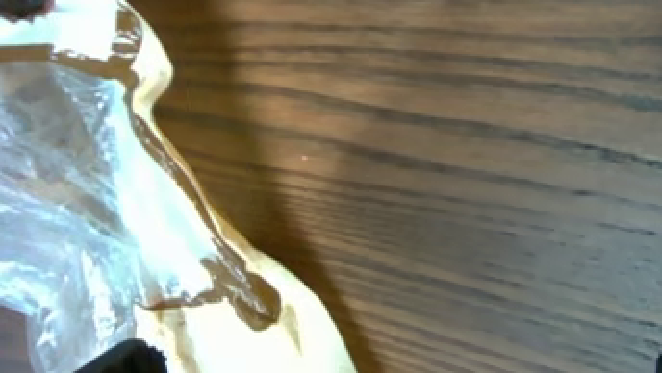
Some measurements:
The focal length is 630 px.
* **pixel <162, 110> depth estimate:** 15.4 centimetres
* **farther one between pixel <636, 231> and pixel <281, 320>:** pixel <281, 320>
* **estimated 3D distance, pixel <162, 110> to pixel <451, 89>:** 7.8 centimetres
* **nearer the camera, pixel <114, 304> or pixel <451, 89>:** pixel <451, 89>
